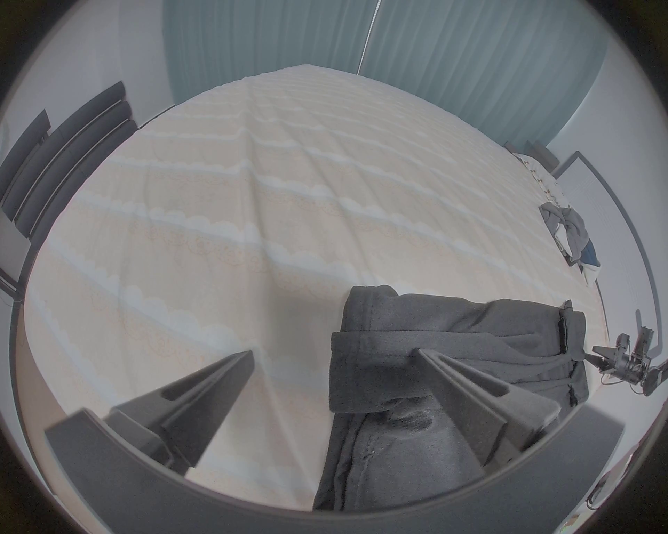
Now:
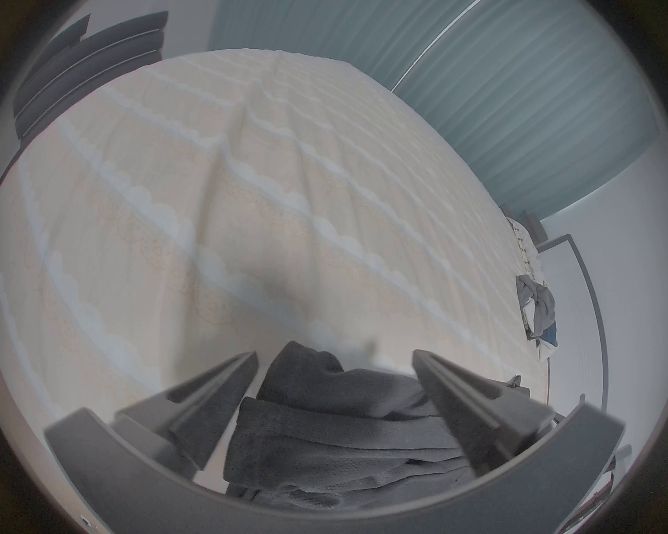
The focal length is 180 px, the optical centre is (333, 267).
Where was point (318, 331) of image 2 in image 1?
[372, 279]
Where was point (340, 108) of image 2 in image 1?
[322, 108]
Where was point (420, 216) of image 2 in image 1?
[425, 174]
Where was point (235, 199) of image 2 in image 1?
[275, 203]
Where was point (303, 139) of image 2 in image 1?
[306, 144]
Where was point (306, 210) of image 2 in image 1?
[331, 195]
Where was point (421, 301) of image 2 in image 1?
[449, 242]
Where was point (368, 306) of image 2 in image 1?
[404, 253]
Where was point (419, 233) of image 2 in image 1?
[428, 188]
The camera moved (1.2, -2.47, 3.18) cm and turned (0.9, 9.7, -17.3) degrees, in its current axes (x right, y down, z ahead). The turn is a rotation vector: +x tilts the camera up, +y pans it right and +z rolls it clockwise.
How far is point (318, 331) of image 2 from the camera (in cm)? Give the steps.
Same point in image 1: (372, 279)
Lens distortion: small
With the camera's turn undone = (372, 279) rotated by (-0.9, -9.7, 17.3) degrees = (336, 288)
Disparity in y = 288 - 331 = -43 px
Pixels from centre = 288 - 267 = 21 px
Depth = (focal length · move down - pixels from centre · move ahead) / disparity = (180 · (-2.47) - 21 · 3.18) / (-43) = (-444.6 - 66.78) / (-43) = -511.38 / (-43) = 11.9 cm
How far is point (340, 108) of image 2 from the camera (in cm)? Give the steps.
Same point in image 1: (322, 108)
Lens distortion: too large to triangulate
Depth ≈ 26.0 cm
